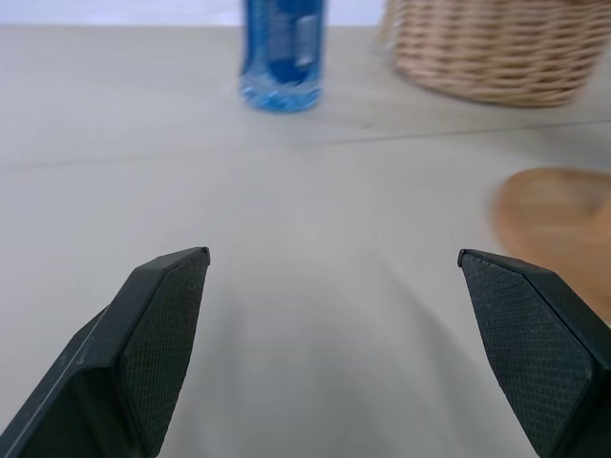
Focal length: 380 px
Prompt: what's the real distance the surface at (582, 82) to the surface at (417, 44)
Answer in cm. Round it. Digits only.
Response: 16

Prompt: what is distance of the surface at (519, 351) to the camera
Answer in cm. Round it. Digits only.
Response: 7

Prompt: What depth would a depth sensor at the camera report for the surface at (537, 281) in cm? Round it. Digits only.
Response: 7

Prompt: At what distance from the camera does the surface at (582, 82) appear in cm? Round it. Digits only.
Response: 35

